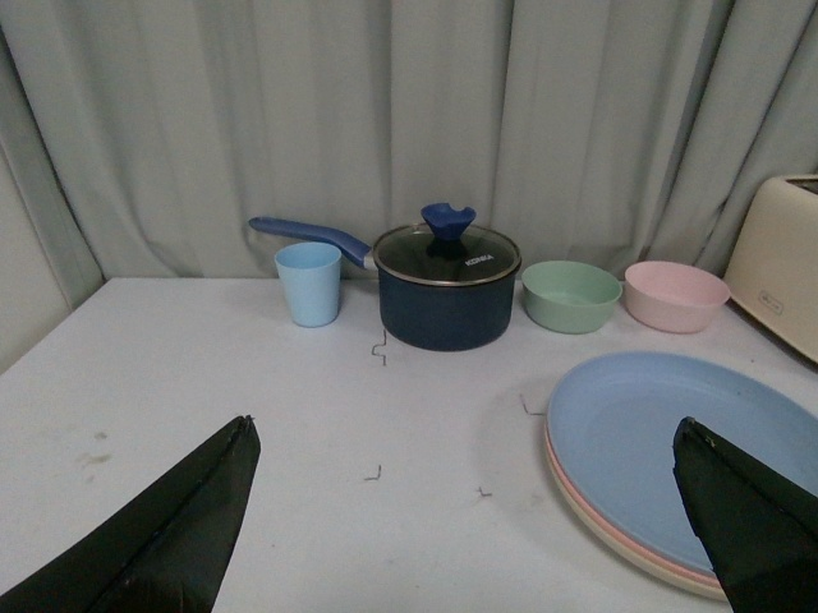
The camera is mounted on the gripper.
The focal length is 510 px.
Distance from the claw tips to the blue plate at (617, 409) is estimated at 420 millimetres.
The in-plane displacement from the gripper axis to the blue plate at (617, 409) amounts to 186 millimetres right and 244 millimetres down.
